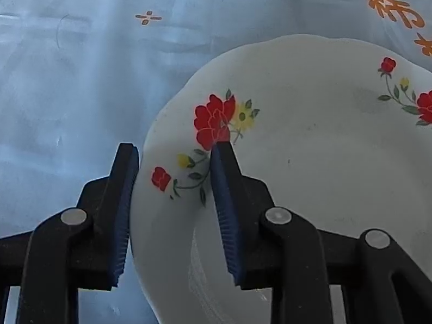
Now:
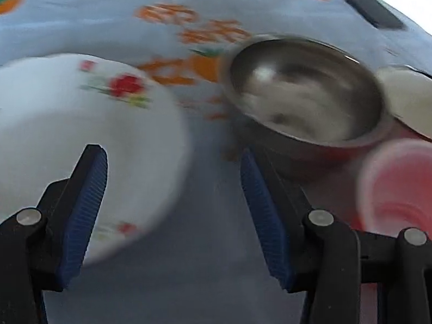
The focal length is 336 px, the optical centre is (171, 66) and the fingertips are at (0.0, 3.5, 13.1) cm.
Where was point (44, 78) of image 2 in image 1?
[327, 74]
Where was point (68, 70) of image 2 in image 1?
[362, 68]
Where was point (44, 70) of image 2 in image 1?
[326, 62]
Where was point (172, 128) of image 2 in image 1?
out of view
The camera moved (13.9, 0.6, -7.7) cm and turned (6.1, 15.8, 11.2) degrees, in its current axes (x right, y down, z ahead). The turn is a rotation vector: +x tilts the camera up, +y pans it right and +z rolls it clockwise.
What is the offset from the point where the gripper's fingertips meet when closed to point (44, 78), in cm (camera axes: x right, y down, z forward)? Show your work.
Match in image 1: (327, 74)
Lens distortion: too large to triangulate
Depth by eye ≈ 25.1 cm
Right of the camera ≈ -10.0 cm
Down from the camera ≈ 0.9 cm
Offset = (right, down, depth) - fingertips = (-10.0, 0.9, 25.1) - (0.0, 3.5, 13.1) = (-10.0, -2.6, 12.0) cm
Would closing now pinch that exact spot? no
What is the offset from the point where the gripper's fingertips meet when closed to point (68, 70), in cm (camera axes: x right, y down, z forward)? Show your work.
Match in image 1: (362, 68)
Lens distortion: too large to triangulate
Depth by eye ≈ 25.4 cm
Right of the camera ≈ -8.1 cm
Down from the camera ≈ 0.4 cm
Offset = (right, down, depth) - fingertips = (-8.1, 0.4, 25.4) - (0.0, 3.5, 13.1) = (-8.1, -3.1, 12.3) cm
Would closing now pinch that exact spot? no
